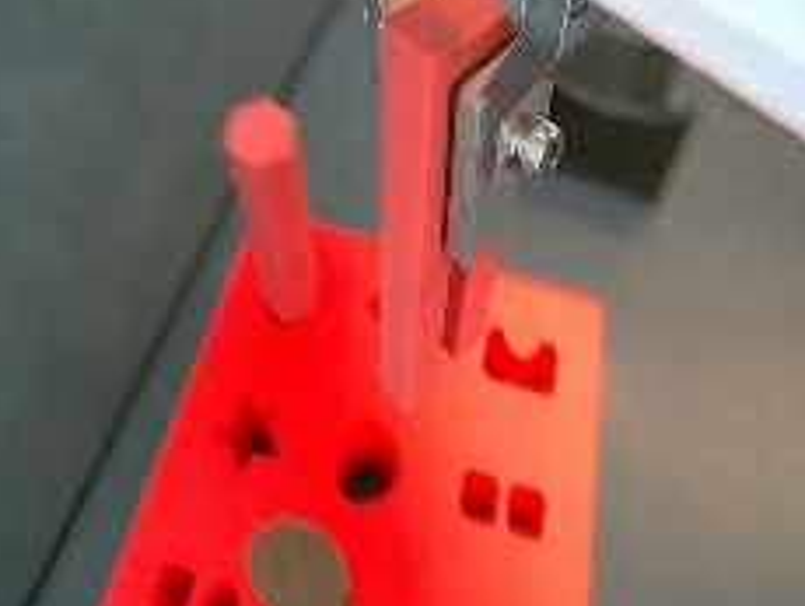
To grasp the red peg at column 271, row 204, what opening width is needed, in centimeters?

3.1

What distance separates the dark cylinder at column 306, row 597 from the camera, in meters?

0.172

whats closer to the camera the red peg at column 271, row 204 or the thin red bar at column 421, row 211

thin red bar

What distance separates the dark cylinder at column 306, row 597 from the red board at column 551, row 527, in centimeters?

15.4

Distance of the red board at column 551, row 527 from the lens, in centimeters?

28.3

